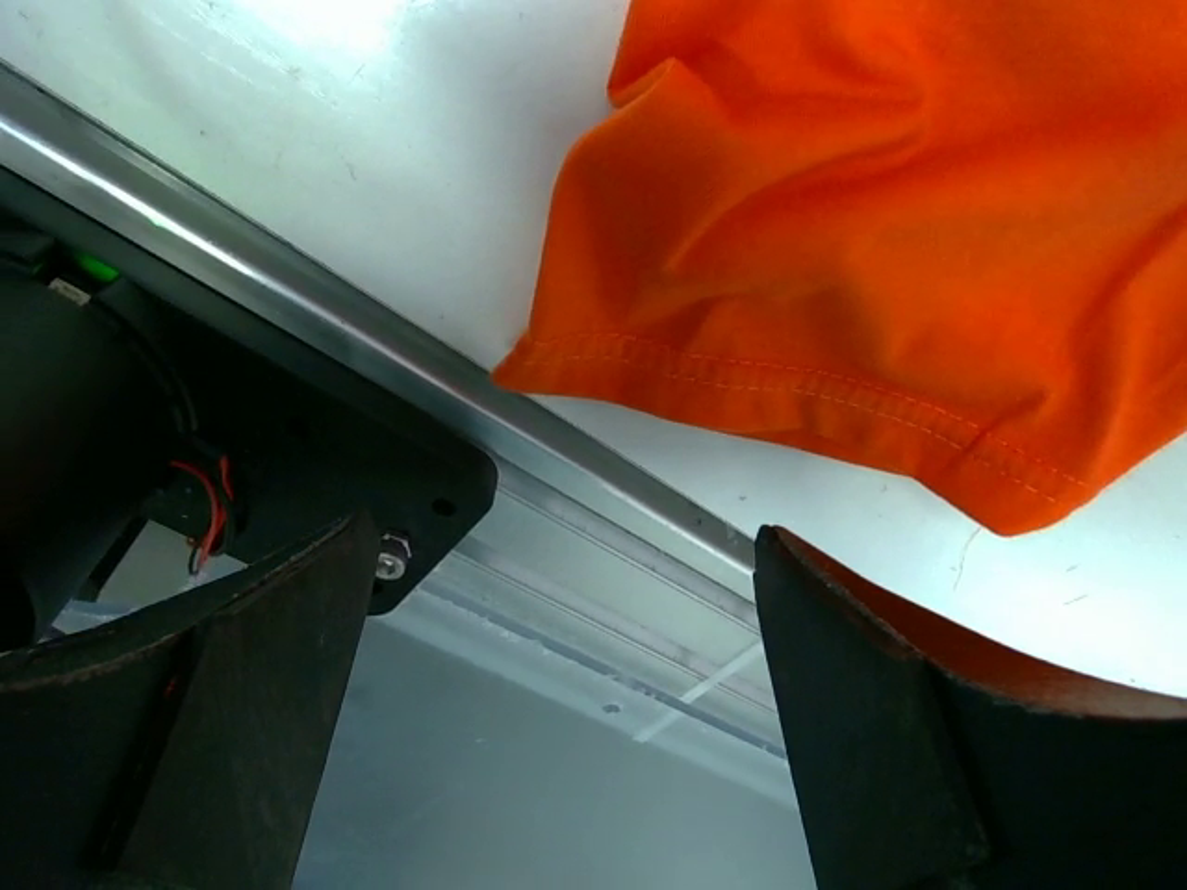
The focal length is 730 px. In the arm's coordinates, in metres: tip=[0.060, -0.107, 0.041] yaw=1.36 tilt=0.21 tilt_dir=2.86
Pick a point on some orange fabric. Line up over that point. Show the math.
Orange fabric: at (872, 232)
Where the gripper would land: (566, 422)
Gap right in the image ≈ 0.059 m
Gap up in the image ≈ 0.055 m
Image right, in the arm's axes = (cos(yaw), sin(yaw)) = (cos(1.36), sin(1.36)) = (0.209, 0.978)
Image up, in the arm's axes = (-sin(yaw), cos(yaw)) = (-0.978, 0.209)
Move = gap right * image right + gap up * image up = 0.059 * (0.209, 0.978) + 0.055 * (-0.978, 0.209) = (-0.041, 0.069) m
Goal = tip + move = (0.060, -0.107) + (-0.041, 0.069) = (0.019, -0.038) m
Length of the move = sqrt((-0.041)^2 + 0.069^2) = 0.080 m
Lined up before moving (within 0.02 m)? 0.080 >= 0.02, so no
